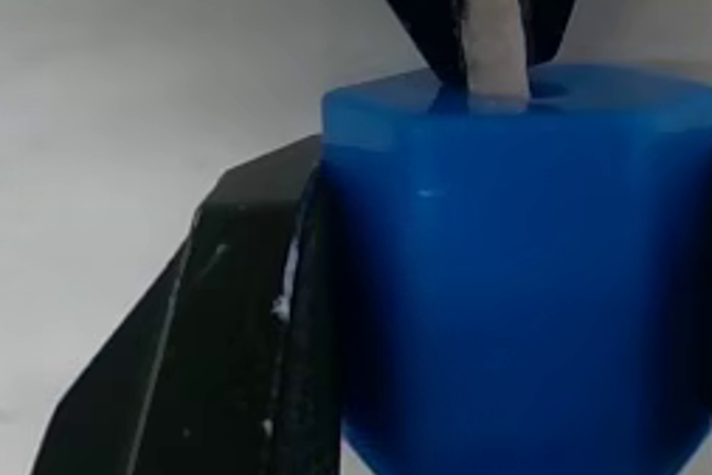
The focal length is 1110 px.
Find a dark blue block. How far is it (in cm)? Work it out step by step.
Position in the image: (519, 282)
Opposite edges: (350, 293), (702, 293)
Apparent size = 702 - 350 = 352 px
Actual size ≈ 2.6 cm
Depth = focal length × actual size / apparent size = 1110 × 2.6 / 352 = 8.2 cm
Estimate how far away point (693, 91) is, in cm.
8.5
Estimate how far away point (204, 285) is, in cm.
6.9
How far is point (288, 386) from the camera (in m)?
0.065
